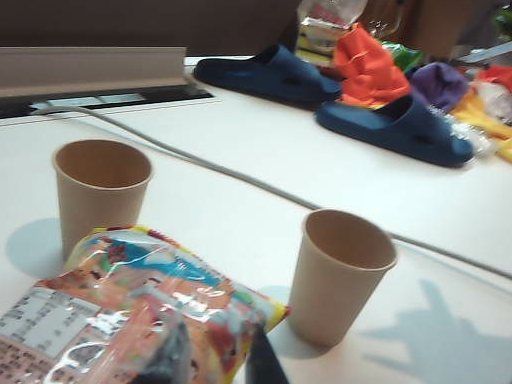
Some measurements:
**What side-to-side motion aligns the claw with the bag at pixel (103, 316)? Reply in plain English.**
The off-center distance of the bag at pixel (103, 316) from the gripper centerline is 6.6cm to the left.

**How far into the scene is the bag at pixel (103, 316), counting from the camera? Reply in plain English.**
The bag at pixel (103, 316) has a depth from the camera of 21.5cm.

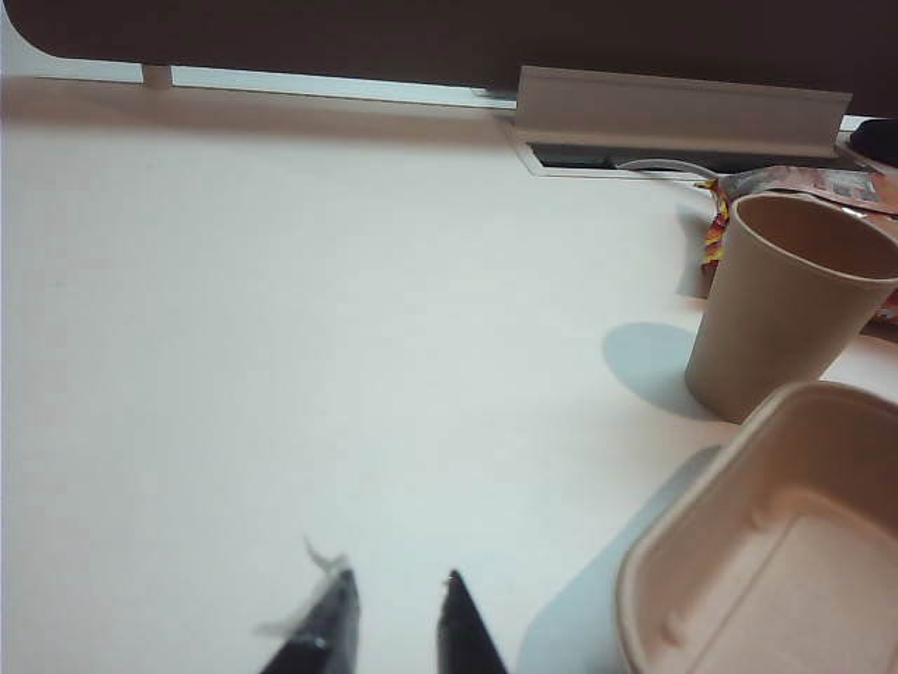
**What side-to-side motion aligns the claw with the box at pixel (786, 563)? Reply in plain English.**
The off-center distance of the box at pixel (786, 563) from the gripper centerline is 13.6cm to the right.

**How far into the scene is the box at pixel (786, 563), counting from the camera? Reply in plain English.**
The box at pixel (786, 563) has a depth from the camera of 25.1cm.

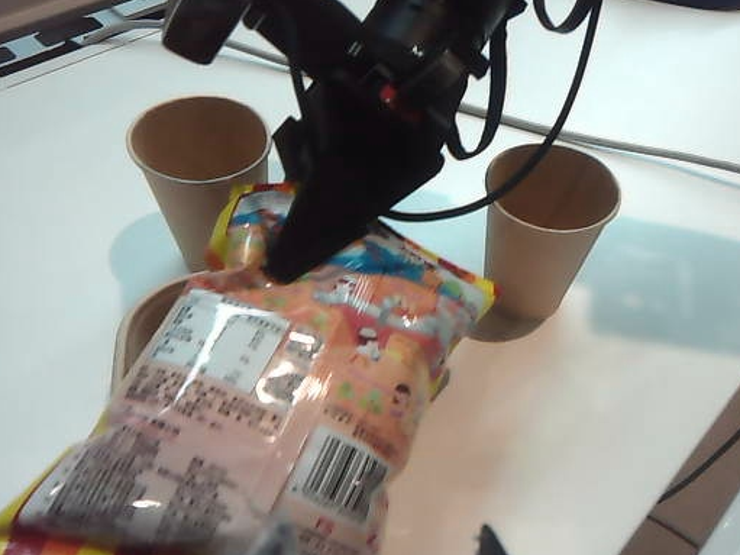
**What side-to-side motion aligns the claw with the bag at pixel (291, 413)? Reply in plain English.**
The off-center distance of the bag at pixel (291, 413) from the gripper centerline is 4.6cm to the left.

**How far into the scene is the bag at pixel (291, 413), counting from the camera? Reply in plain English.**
The bag at pixel (291, 413) has a depth from the camera of 22.9cm.

